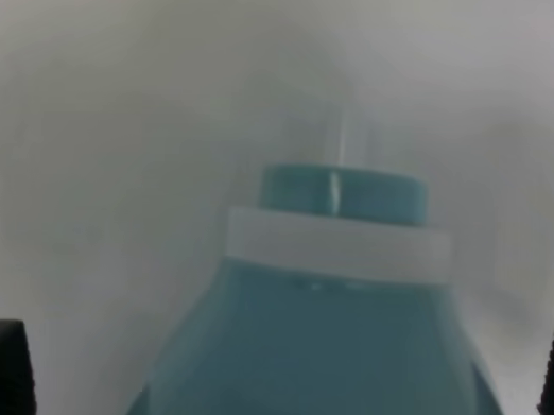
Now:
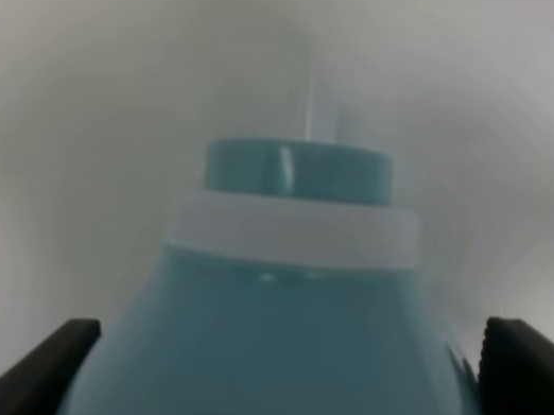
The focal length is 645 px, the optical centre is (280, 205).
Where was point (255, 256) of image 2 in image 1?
[245, 253]
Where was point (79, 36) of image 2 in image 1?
[72, 24]
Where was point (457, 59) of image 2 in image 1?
[456, 61]
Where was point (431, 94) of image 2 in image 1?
[428, 95]
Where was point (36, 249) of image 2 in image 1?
[22, 241]
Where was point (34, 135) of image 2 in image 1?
[23, 124]
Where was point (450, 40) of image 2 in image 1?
[449, 41]
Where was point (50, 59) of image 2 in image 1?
[41, 47]
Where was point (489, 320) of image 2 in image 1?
on the gripper
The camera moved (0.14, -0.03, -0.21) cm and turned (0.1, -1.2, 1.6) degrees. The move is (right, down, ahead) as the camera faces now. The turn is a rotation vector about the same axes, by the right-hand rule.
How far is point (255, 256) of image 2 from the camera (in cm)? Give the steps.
Match in image 1: (245, 253)
Lens distortion: small
Without the rotation = (245, 253) rotated by (-0.1, 1.2, -1.6) degrees = (260, 255)
Parallax in x = 260 − 255 = 5 px, too small to triangulate
Depth by eye ≈ 15.9 cm
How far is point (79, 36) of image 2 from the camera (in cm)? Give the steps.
Match in image 1: (72, 24)
Lens distortion: small
Without the rotation = (72, 24) rotated by (-0.1, 1.2, -1.6) degrees = (82, 32)
Parallax in y = 32 − 36 = -4 px, too small to triangulate
Depth by eye ≈ 16.2 cm
